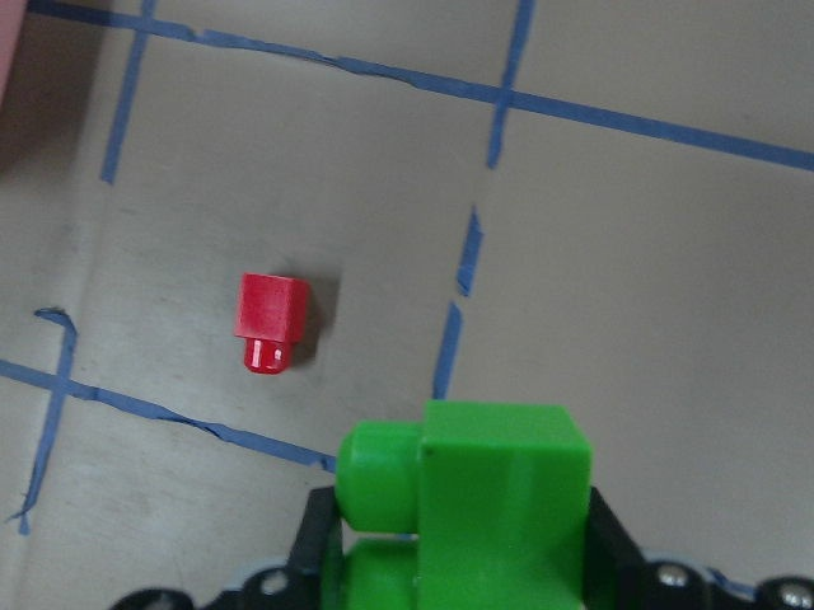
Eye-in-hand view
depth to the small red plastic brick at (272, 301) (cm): 33.4
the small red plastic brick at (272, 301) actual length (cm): 5.6
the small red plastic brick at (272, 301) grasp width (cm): 3.9
